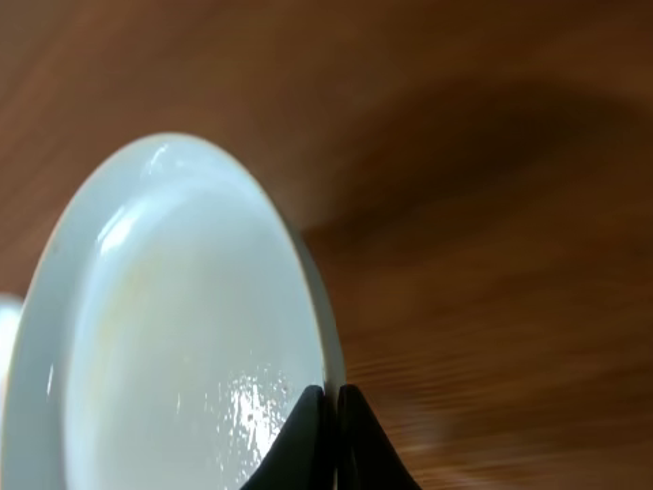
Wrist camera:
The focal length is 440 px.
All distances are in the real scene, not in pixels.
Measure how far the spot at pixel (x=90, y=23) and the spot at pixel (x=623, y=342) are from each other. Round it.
around 0.41 meters
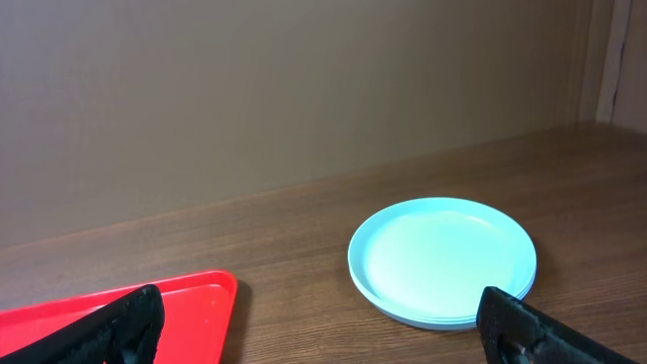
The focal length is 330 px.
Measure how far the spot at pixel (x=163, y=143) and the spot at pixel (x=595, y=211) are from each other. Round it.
around 0.65 meters
